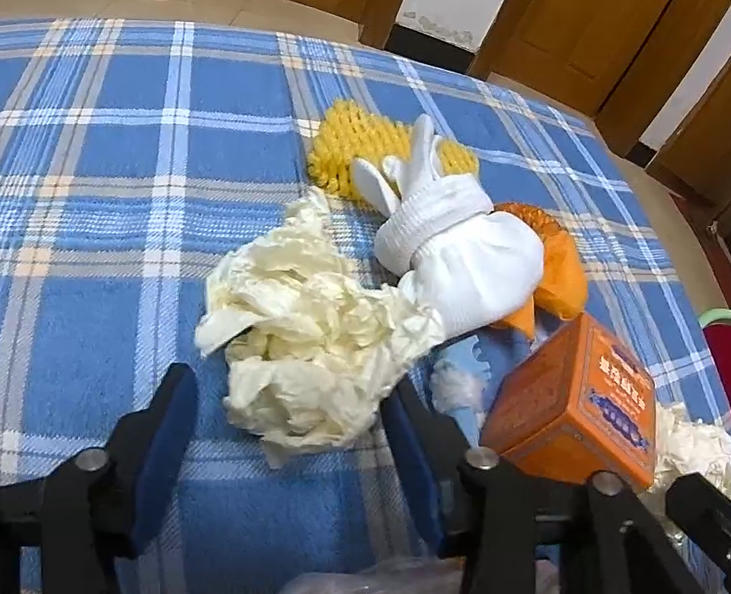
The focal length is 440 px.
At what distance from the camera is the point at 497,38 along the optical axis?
146.3cm

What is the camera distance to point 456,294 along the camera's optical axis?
0.14 m

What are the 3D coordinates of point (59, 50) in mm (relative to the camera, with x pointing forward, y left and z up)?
(177, 172, 142)

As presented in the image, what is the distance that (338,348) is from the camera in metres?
0.10

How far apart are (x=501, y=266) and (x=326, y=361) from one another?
0.07m

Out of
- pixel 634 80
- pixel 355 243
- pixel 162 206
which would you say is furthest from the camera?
pixel 634 80

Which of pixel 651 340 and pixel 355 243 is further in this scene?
pixel 651 340

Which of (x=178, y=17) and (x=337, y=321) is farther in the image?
(x=178, y=17)

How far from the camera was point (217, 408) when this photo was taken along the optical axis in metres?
0.12

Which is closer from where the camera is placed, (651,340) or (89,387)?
(89,387)

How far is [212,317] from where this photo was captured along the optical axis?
0.10m

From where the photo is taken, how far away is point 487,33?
1445 millimetres

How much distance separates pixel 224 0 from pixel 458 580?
1868 millimetres

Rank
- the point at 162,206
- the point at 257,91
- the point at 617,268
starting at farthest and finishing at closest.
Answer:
the point at 617,268, the point at 257,91, the point at 162,206

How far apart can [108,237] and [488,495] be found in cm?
14.1

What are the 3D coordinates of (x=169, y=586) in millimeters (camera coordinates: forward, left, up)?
(90, 47, -79)

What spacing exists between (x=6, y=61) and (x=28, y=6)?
1674 mm

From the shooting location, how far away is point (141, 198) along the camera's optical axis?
0.485 ft

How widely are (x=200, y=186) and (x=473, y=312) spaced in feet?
0.37

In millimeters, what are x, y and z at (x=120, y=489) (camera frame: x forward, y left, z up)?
(63, 41, -35)

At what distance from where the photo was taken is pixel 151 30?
0.21 meters

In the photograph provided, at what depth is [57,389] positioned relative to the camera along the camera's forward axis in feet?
0.34

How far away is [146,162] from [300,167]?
0.220ft
